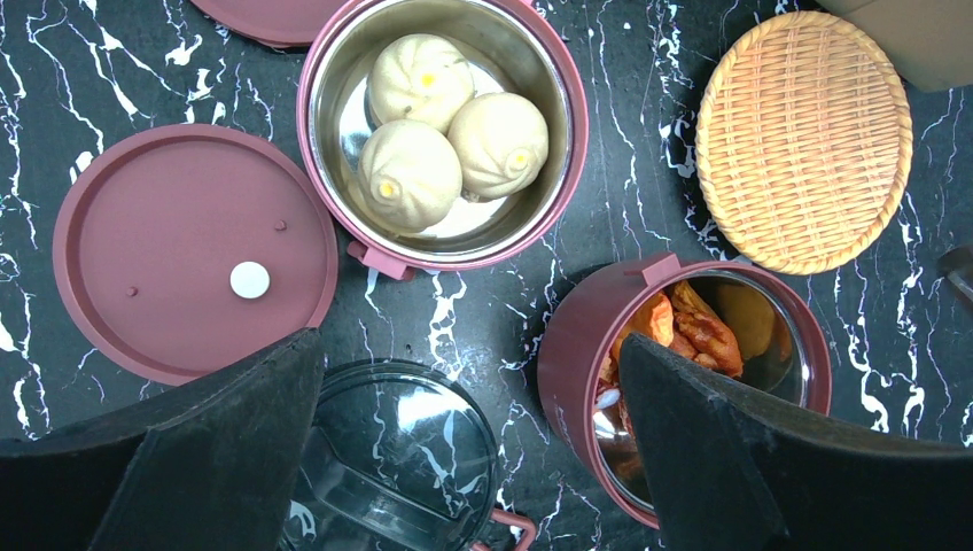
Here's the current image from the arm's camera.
> Left/right offset of the maroon lid at column 281, row 23 with respect to the end effector?
A) left: 11 centimetres
B) right: 11 centimetres
A)
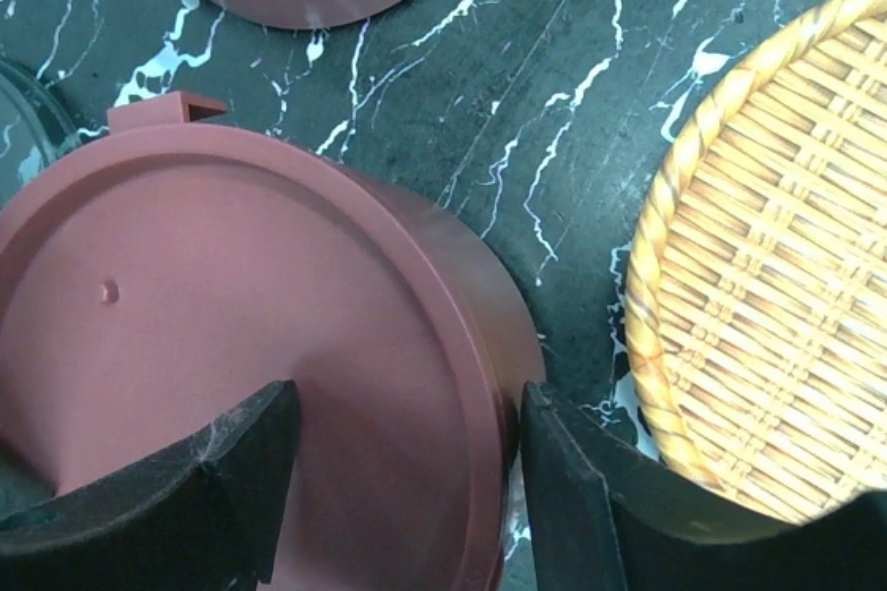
> Left/right offset of the round woven orange-tan plate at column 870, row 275 with respect to the end effector?
A) right: 13 centimetres
B) left: 13 centimetres
A)
